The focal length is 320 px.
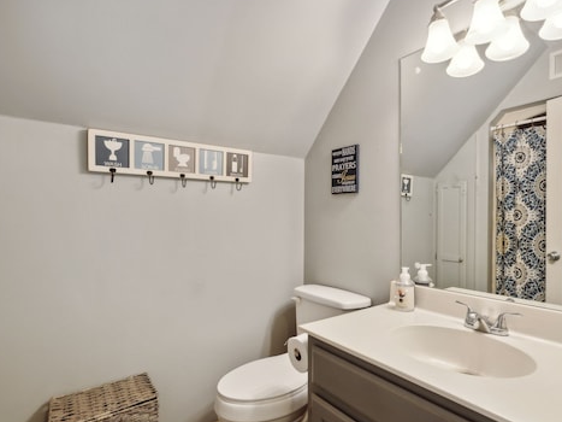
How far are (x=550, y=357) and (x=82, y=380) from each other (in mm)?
1804

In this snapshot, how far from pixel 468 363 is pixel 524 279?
0.35 meters

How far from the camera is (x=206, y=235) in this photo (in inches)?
70.0

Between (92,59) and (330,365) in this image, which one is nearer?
(330,365)

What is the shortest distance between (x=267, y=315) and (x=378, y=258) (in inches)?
31.7

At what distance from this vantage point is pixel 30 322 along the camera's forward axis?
4.62 ft

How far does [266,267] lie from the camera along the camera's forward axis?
6.44 ft

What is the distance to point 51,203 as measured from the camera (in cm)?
144

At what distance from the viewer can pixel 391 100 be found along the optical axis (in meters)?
1.52

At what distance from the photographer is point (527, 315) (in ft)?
3.23

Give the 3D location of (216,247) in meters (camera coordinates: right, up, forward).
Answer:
(-0.35, -0.21, 1.80)

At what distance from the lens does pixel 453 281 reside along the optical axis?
1.24 m

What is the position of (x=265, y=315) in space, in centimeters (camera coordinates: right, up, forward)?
(-9, -64, 196)

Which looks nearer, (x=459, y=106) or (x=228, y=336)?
(x=459, y=106)

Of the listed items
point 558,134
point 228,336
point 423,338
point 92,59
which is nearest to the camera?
point 558,134

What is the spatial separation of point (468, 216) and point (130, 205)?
59.1 inches

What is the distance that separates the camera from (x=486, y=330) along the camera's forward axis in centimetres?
101

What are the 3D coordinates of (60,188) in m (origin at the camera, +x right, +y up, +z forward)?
(-0.92, 0.09, 1.46)

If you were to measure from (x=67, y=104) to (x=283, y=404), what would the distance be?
1.52 metres

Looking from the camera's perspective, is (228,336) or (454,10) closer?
(454,10)

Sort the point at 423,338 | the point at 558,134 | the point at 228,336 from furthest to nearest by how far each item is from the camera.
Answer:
the point at 228,336
the point at 423,338
the point at 558,134

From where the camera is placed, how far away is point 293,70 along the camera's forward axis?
1.64 metres

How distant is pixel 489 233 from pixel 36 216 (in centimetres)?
180
